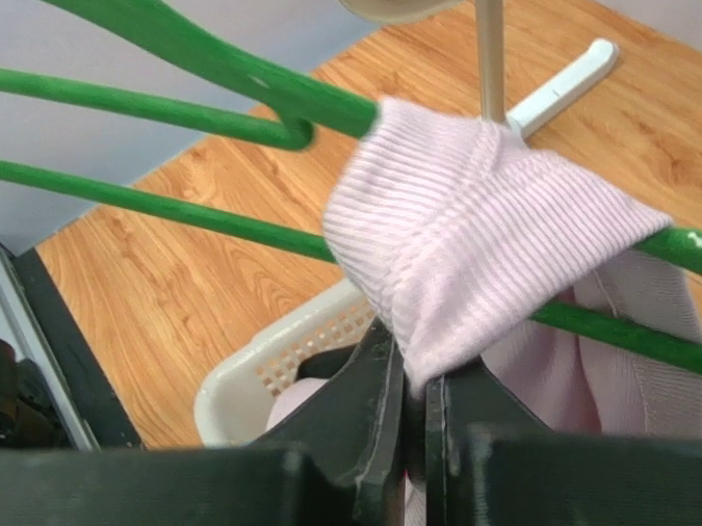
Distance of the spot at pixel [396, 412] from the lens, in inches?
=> Around 3.6 in.
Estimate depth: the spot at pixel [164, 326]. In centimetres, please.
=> I'd say 67.2 cm.
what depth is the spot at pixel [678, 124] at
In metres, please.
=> The depth is 0.663 m.
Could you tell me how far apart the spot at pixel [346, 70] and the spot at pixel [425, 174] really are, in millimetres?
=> My estimate is 759 mm.
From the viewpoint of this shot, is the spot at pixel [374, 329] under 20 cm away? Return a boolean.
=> True
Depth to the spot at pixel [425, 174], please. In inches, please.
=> The spot at pixel [425, 174] sits about 4.6 in away.
